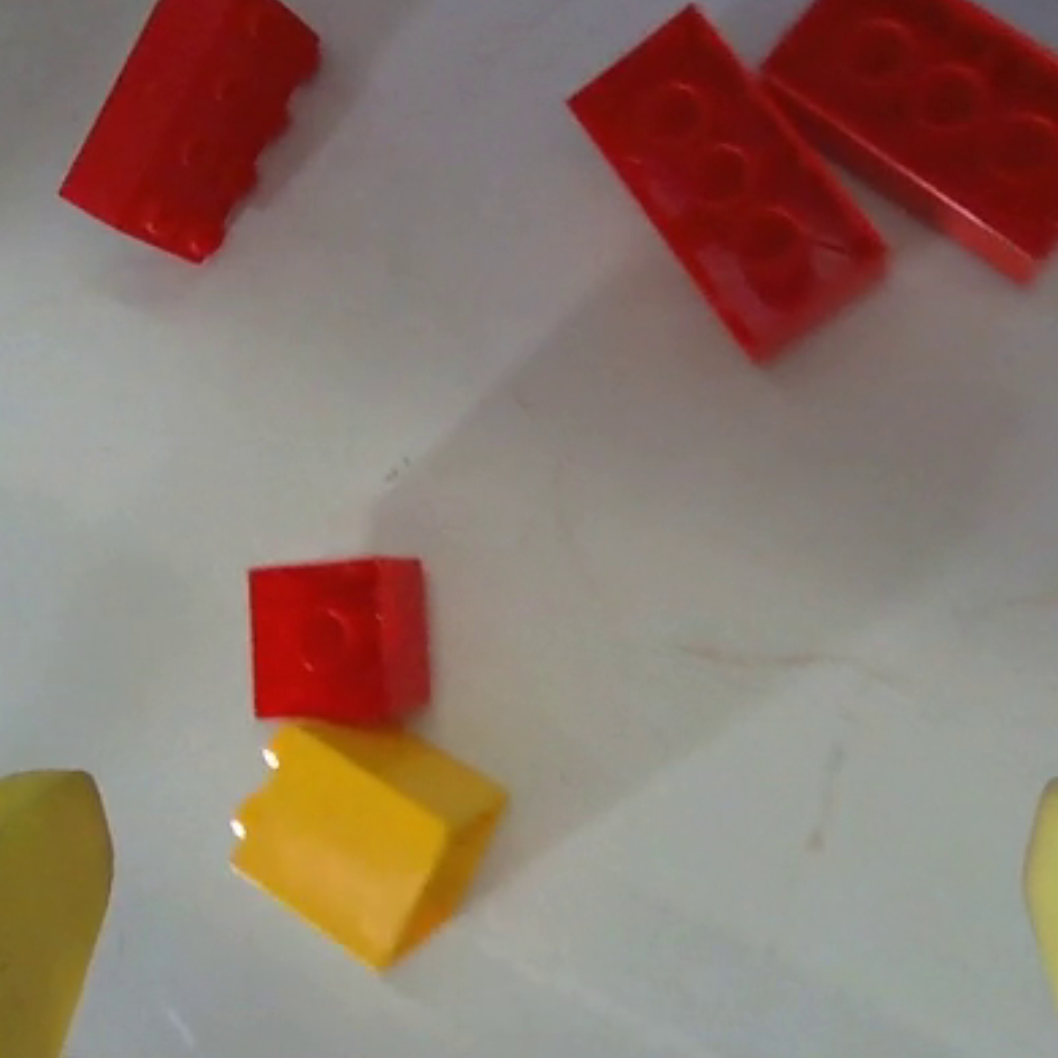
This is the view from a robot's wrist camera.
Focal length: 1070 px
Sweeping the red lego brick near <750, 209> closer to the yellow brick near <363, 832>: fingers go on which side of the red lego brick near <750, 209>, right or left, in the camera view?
Right.
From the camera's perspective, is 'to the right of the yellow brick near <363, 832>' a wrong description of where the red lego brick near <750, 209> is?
No.
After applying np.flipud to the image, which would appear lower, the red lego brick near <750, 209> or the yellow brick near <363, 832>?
The red lego brick.
